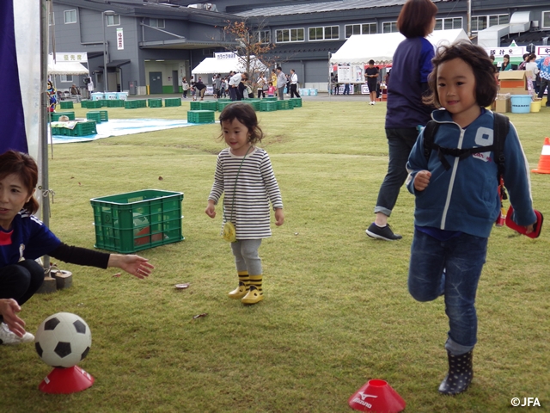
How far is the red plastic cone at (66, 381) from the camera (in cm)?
304.7
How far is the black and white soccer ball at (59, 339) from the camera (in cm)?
312.7
